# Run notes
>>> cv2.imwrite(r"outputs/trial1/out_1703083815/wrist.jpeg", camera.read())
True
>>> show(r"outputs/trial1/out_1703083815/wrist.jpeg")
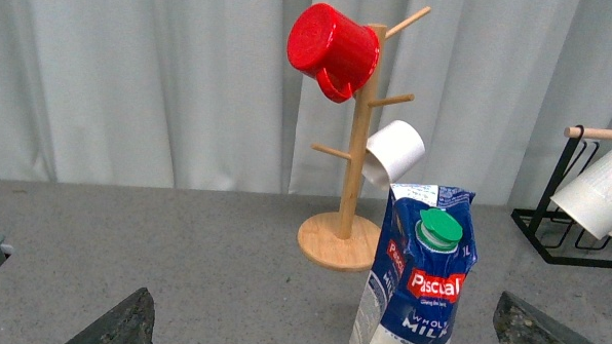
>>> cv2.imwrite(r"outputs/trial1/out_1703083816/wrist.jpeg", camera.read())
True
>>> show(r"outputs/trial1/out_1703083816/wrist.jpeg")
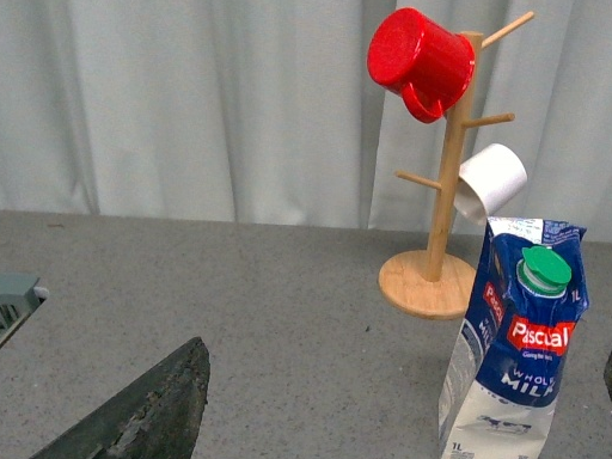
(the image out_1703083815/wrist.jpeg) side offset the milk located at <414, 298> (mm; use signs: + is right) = +84
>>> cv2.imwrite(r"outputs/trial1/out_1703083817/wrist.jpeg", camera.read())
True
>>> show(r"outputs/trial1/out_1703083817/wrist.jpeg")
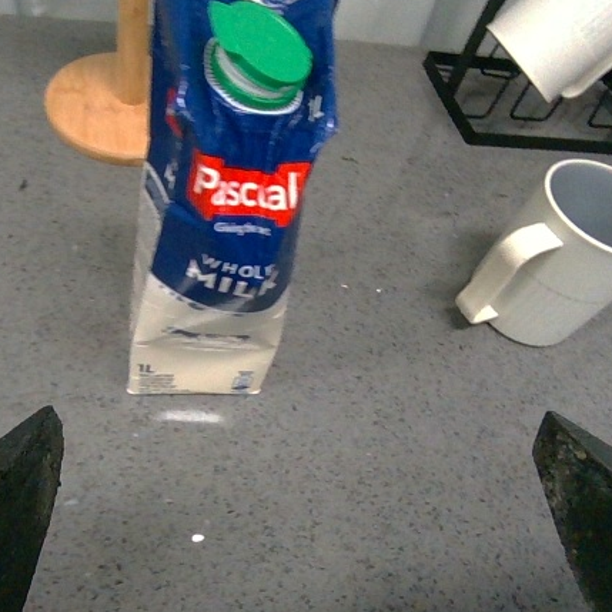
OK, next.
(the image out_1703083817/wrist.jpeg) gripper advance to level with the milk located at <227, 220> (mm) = 97
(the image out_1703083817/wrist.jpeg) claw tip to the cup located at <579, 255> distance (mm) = 278
